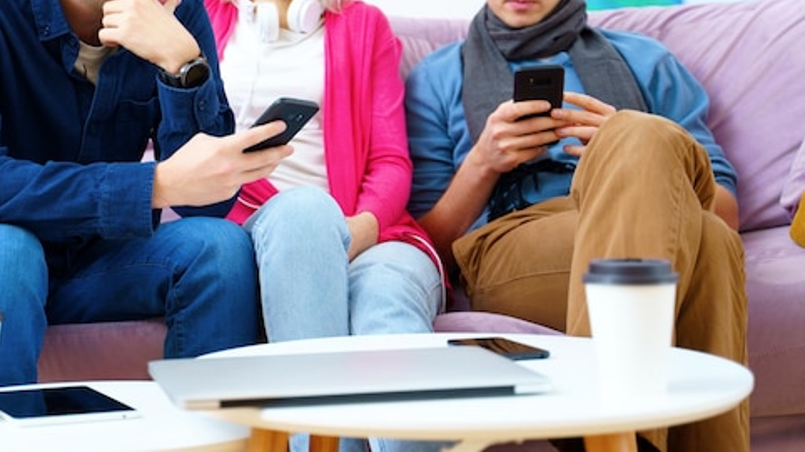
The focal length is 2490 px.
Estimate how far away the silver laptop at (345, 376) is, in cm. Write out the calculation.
Edge pixels: (158, 386), (527, 368)
Physical size ~ 33.9 cm
Apparent size = sqrt((527 - 158)**2 + (386 - 368)**2) = 369 px
Depth = focal length * physical size / apparent size = 2490 * 33.9 / 369 = 228.8 cm
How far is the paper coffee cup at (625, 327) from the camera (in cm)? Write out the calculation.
Edge pixels: (630, 259), (630, 395)
Physical size ~ 12.5 cm
Apparent size = 395 - 259 = 136 px
Depth = focal length * physical size / apparent size = 2490 * 12.5 / 136 = 228.9 cm
